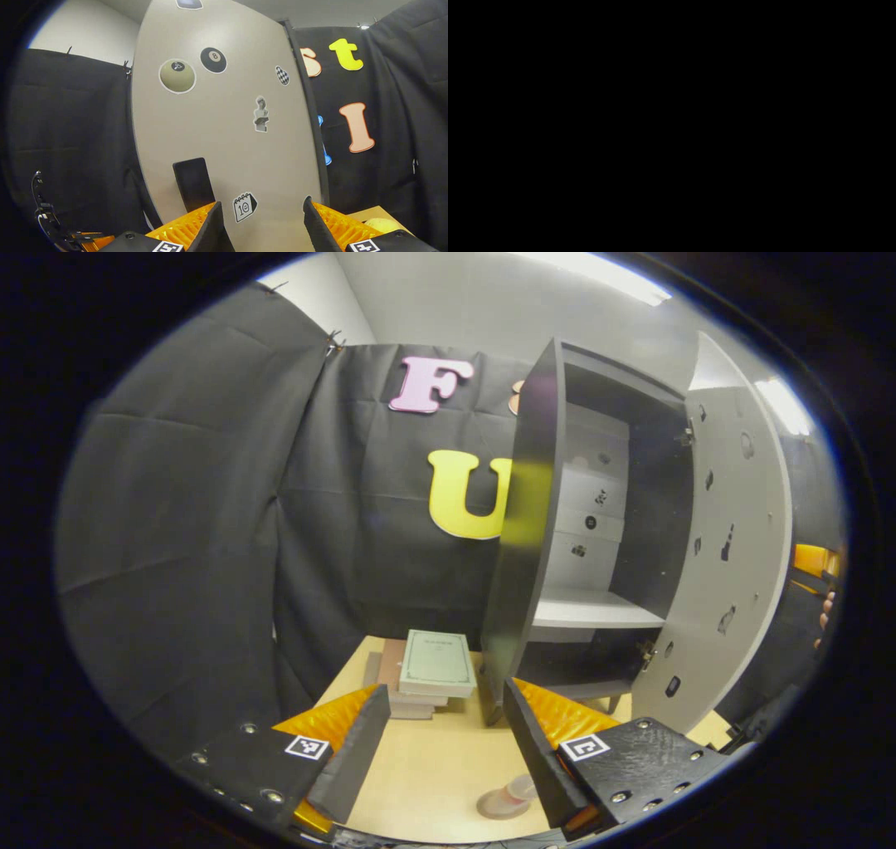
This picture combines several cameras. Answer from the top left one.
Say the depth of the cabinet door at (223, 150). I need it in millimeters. 203 millimeters
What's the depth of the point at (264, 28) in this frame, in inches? 12.9 inches
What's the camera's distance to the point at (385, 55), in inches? 25.2 inches
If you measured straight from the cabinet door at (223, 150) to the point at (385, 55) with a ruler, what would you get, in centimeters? 120.9 centimeters
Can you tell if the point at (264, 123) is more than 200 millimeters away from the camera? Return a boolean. true
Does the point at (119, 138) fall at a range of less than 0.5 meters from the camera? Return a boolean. false
